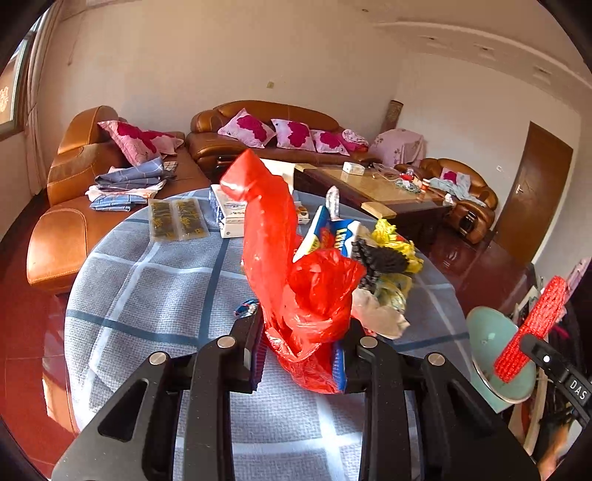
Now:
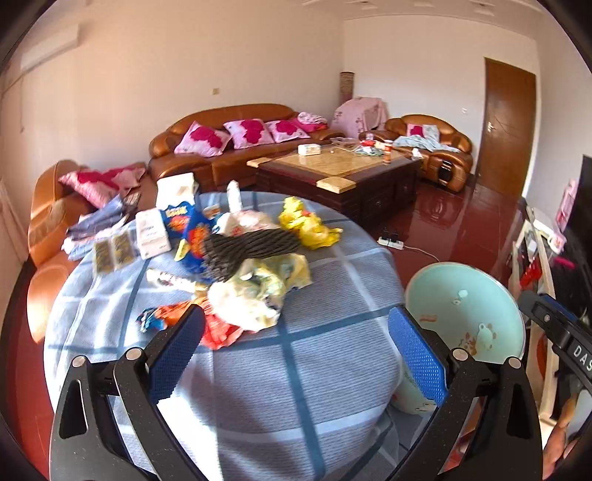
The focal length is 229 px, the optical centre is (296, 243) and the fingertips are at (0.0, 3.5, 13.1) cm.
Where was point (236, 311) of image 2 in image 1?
[379, 318]
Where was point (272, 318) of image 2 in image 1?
[402, 329]
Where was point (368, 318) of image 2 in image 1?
[450, 339]
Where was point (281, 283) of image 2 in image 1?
[404, 299]
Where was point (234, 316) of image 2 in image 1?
[376, 323]
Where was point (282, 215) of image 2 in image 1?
[374, 234]
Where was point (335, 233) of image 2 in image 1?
[420, 262]
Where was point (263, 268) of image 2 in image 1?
[389, 283]
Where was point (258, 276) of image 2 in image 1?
[385, 289]
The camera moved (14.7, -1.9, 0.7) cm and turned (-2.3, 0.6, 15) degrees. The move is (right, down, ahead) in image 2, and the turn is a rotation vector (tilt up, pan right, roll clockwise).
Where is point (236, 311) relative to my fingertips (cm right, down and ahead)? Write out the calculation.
Same point in image 1: (379, 318)
Lens distortion: too large to triangulate
Depth ≈ 19.7 cm
Right of the camera ≈ -5.5 cm
Down from the camera ≈ 6.2 cm
Offset = (right, down, depth) − fingertips = (-5.5, 6.2, 19.7) − (0.0, 3.5, 13.1) = (-5.5, 2.7, 6.6) cm
Would closing now pinch that exact spot? no
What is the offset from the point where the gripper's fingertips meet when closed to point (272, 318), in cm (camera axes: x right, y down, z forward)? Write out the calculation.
Same point in image 1: (402, 329)
Lens distortion: too large to triangulate
Depth ≈ 20.3 cm
Right of the camera ≈ -2.3 cm
Down from the camera ≈ 6.9 cm
Offset = (right, down, depth) − fingertips = (-2.3, 6.9, 20.3) − (0.0, 3.5, 13.1) = (-2.3, 3.4, 7.2) cm
Would closing now pinch that exact spot? no
